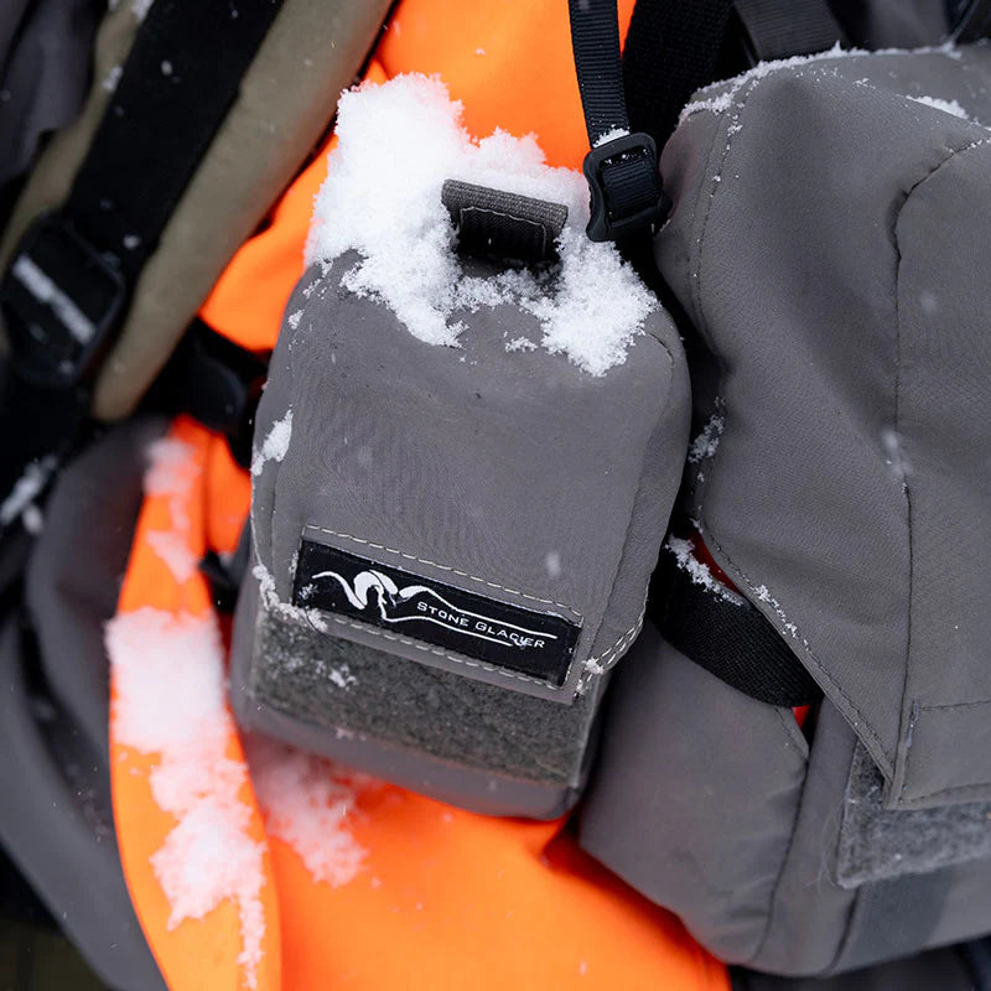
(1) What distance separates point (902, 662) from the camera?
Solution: About 35.3 centimeters from the camera.
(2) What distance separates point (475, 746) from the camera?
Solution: About 38.4 centimeters from the camera.
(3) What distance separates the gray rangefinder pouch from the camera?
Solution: About 35.0 centimeters from the camera.
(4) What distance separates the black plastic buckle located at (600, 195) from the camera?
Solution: About 35.5 centimeters from the camera.
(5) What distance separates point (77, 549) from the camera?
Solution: About 45.9 centimeters from the camera.
